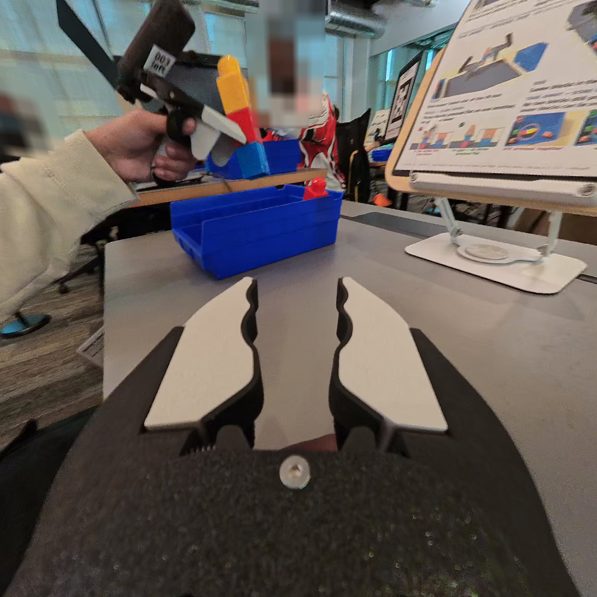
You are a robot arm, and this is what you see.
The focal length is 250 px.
Point column 544, row 115 to point column 7, row 447, how far in inches? No need to be exact. Just the number. -> 30
Length of the straight line joining point column 335, row 263 and point column 576, row 239 in inches? No need to be exact. Just the number. -> 57
depth check: point column 335, row 263 beyond point column 33, row 25? Answer yes or no. -> No
Point column 397, row 183 and point column 576, row 239: how much farther off is the second one in inches? No need to be exact. Just the number. -> 29
Need depth of point column 544, row 115 from the camera. I need it in inches. No need to be exact. Just the number. -> 11
